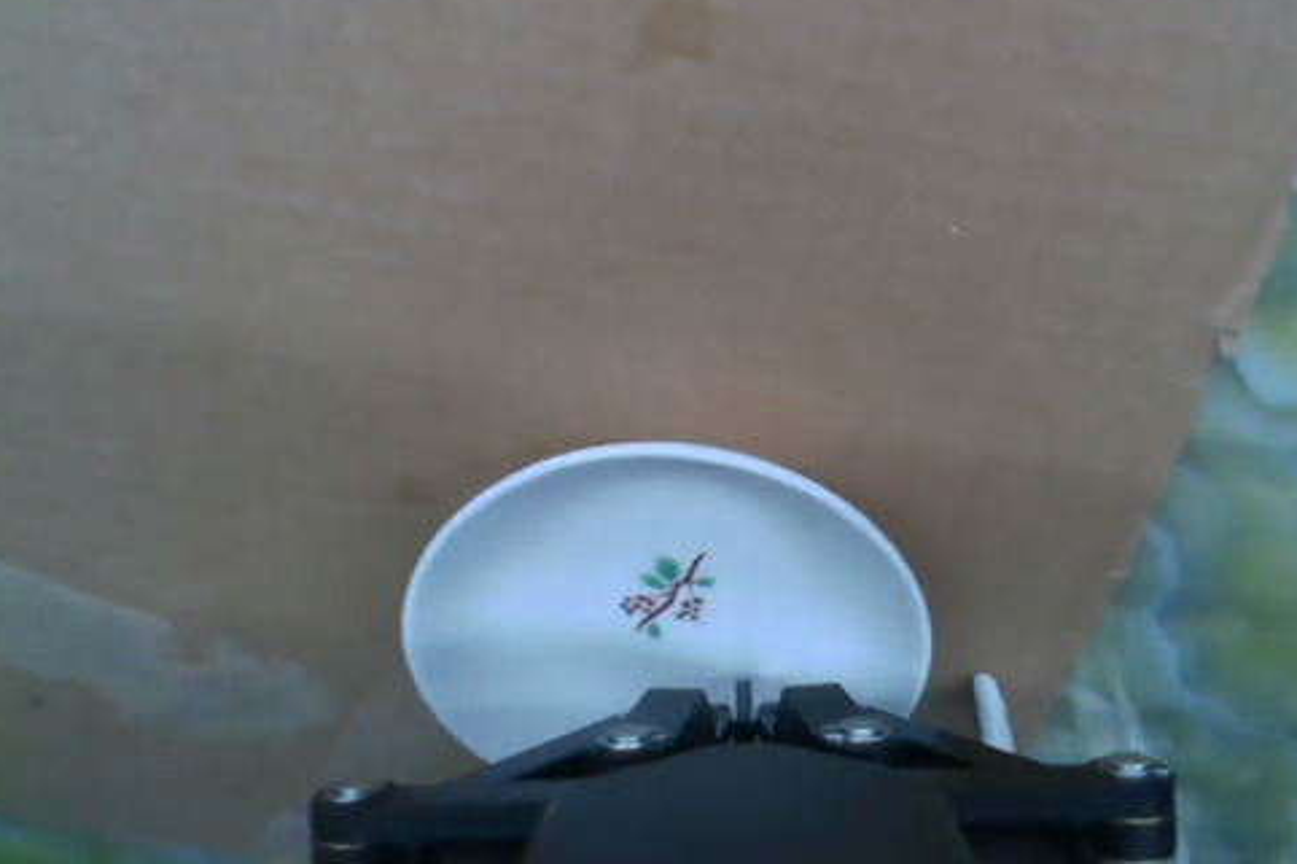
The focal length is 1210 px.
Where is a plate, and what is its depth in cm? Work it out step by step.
Pixel: (655, 566)
Edge pixels: (404, 619), (904, 563)
Apparent span = sqrt((904 - 404)^2 + (619 - 563)^2) = 503 px
Actual span ≈ 9.1 cm
Depth = focal length * actual span / apparent span = 1210 * 9.1 / 503 = 21.9 cm
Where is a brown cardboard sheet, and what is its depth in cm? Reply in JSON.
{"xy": [421, 189], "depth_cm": 20.2}
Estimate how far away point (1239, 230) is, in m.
0.205
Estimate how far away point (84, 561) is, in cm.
25.5
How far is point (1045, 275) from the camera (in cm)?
21.0
